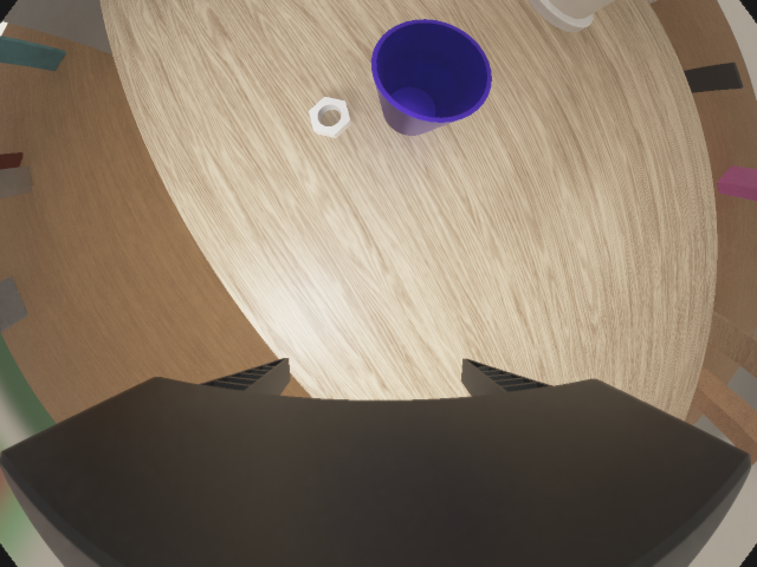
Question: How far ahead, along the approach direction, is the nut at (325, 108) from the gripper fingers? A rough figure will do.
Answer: 6 centimeters

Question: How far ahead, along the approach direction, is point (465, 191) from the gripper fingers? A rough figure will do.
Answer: 9 centimeters

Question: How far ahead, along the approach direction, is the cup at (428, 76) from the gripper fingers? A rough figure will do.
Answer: 3 centimeters

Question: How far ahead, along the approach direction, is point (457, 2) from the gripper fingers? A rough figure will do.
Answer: 3 centimeters

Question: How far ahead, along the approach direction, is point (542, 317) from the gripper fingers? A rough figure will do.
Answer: 13 centimeters

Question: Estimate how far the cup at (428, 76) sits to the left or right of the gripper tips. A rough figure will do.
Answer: 4 centimeters right

